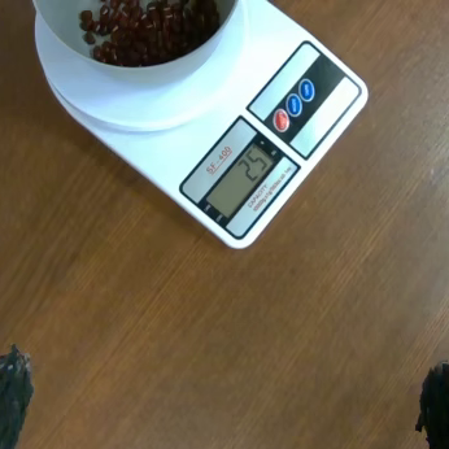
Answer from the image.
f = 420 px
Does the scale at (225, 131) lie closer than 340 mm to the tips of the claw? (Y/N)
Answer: Y
